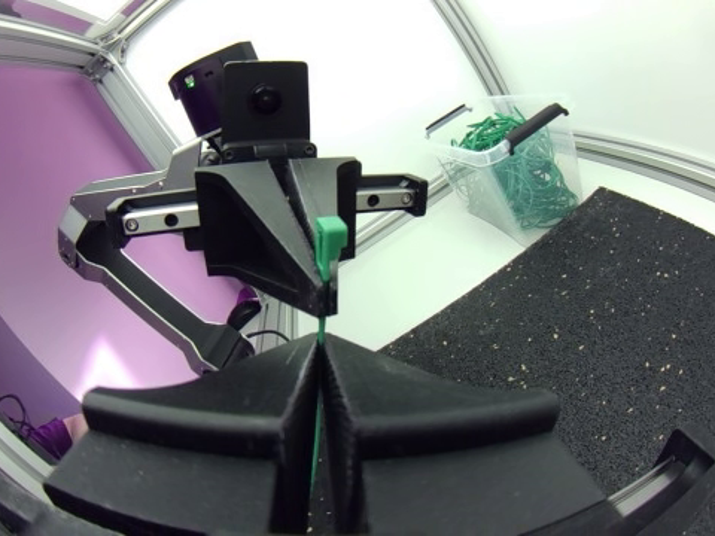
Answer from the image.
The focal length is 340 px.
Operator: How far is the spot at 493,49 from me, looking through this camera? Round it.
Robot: 62 centimetres from the camera.
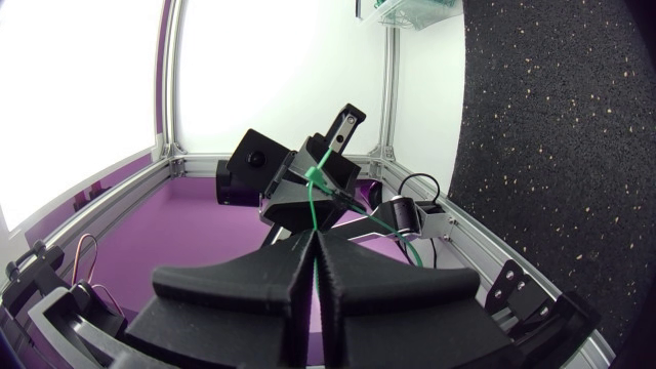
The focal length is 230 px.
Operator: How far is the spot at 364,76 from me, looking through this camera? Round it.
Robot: 73 centimetres from the camera.
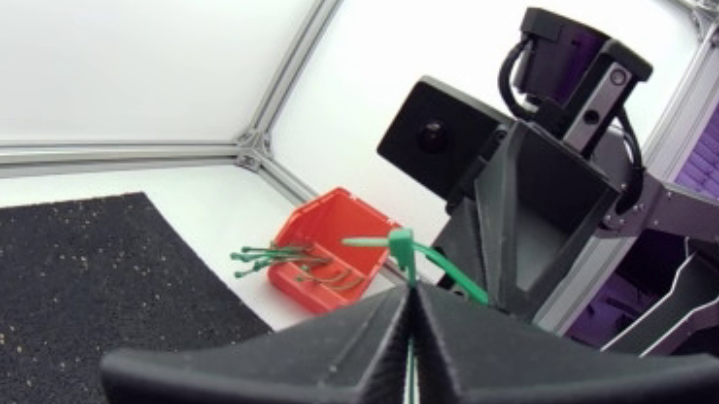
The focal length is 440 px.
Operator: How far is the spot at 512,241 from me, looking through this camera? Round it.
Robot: 13 centimetres from the camera.
